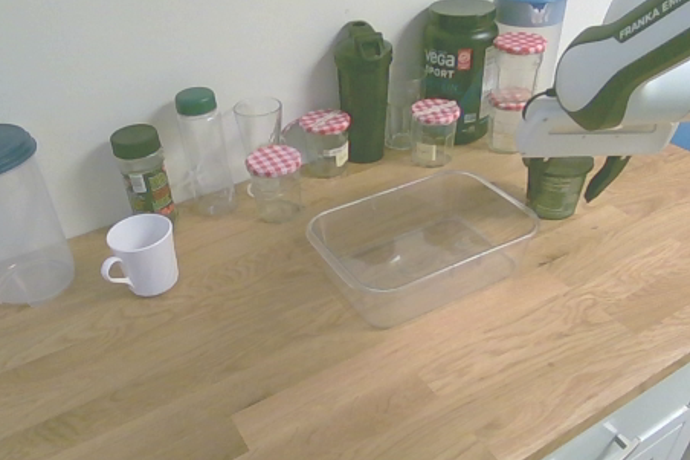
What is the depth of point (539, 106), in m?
0.736
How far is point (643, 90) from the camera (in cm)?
55.5
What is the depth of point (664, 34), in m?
0.489
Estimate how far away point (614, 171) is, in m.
0.821
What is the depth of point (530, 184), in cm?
85.2
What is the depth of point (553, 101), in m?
0.732
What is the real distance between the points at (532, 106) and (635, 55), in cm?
21.8
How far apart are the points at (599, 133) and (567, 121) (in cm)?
5.3
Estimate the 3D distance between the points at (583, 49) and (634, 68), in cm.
6.5
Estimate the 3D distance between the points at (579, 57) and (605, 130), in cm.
21.5
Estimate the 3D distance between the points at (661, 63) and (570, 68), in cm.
9.8
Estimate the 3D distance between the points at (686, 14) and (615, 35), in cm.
7.2
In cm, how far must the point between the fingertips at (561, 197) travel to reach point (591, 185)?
4.4
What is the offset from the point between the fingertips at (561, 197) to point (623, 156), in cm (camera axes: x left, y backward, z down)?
-5.4, 7.1, -4.9
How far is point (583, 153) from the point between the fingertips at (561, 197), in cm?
10.2
